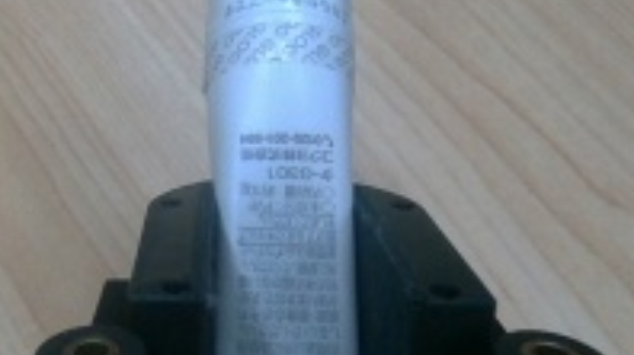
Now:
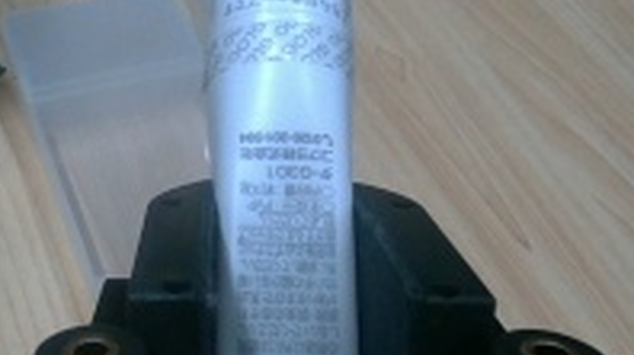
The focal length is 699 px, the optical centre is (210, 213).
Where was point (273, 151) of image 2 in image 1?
moved
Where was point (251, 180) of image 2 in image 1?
moved
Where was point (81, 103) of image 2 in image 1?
out of view
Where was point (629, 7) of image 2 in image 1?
out of view
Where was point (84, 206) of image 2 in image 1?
out of view
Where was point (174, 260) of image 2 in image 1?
on the gripper
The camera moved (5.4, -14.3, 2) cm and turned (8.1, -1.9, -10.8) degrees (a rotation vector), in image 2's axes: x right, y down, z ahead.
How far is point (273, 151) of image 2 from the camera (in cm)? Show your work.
Same point in image 1: it moved, so can't triangulate
Depth by eye ≈ 9.7 cm
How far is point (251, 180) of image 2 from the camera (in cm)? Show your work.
Same point in image 1: it moved, so can't triangulate
Depth by eye ≈ 9.6 cm
